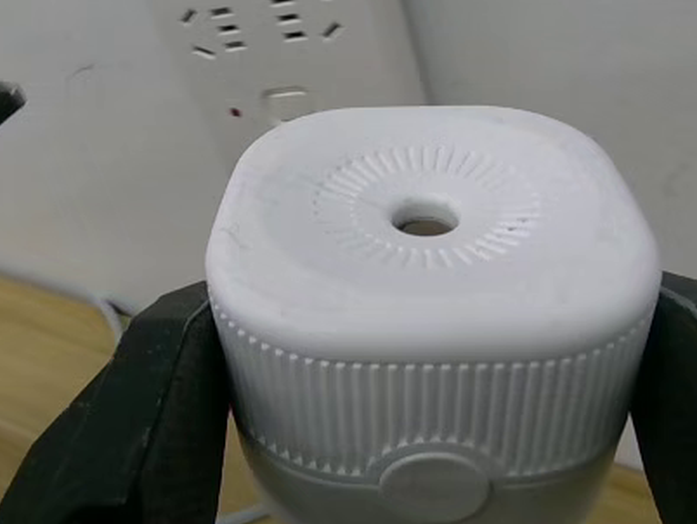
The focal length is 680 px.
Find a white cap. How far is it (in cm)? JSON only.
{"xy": [430, 384], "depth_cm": 7.0}
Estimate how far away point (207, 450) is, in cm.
8.1
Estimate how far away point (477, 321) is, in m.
0.070
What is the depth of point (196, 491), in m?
0.076
